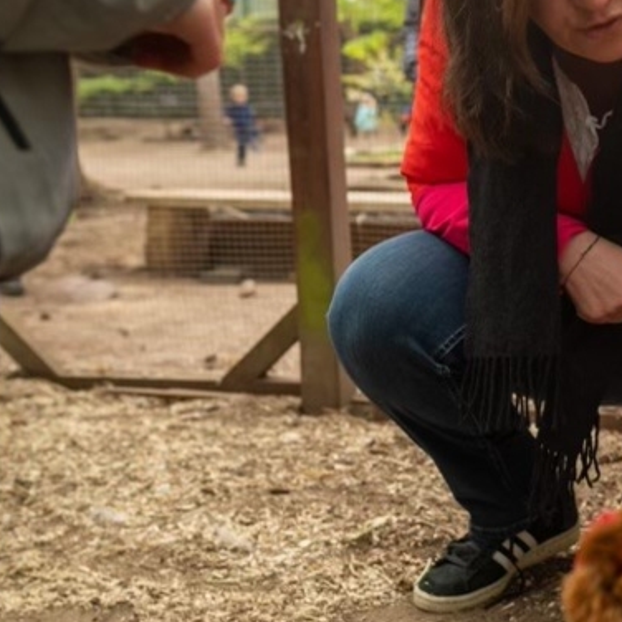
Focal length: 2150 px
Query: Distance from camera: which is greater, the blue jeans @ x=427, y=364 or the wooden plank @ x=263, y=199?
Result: the wooden plank
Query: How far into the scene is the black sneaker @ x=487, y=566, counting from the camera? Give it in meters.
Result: 2.02 metres
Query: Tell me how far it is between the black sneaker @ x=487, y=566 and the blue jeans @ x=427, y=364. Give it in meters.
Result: 0.21 metres
